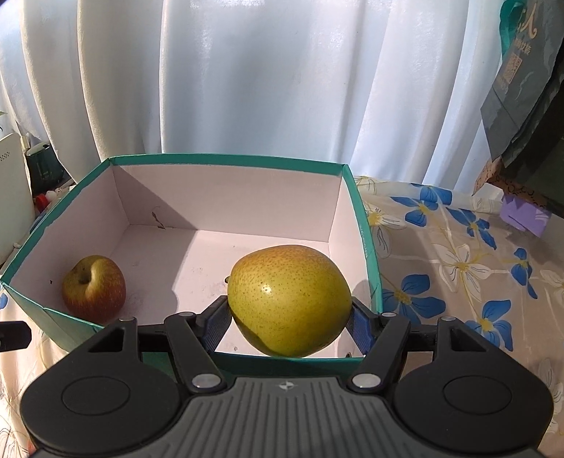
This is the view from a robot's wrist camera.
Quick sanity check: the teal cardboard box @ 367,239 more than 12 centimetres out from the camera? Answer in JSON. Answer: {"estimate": true}
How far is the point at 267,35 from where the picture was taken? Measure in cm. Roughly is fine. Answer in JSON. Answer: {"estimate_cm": 33}
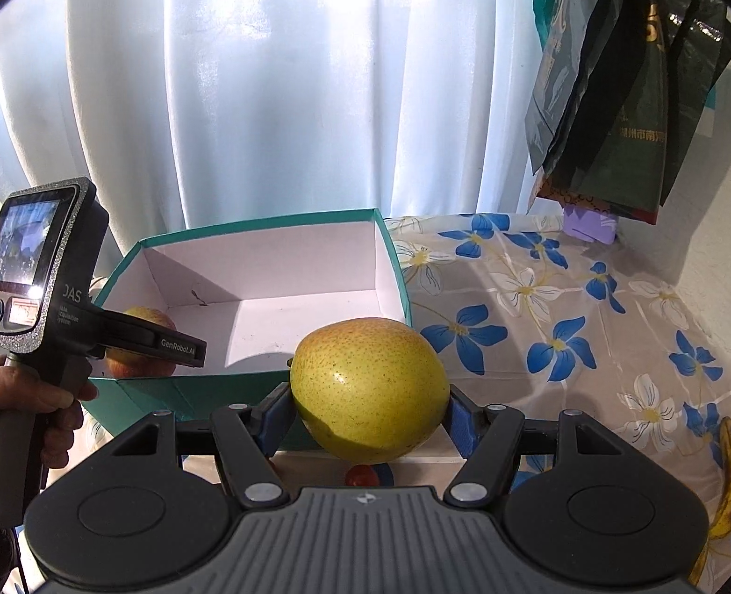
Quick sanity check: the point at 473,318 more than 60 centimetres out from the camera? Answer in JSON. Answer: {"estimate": false}
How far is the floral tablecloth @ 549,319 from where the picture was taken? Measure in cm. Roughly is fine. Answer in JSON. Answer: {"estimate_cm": 37}
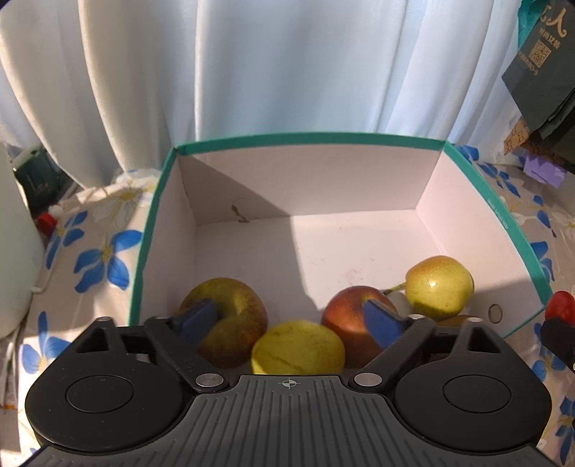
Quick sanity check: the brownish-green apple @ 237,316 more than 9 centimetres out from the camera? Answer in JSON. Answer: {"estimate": true}
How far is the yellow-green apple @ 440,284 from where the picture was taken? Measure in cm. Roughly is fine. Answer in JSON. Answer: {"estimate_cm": 20}
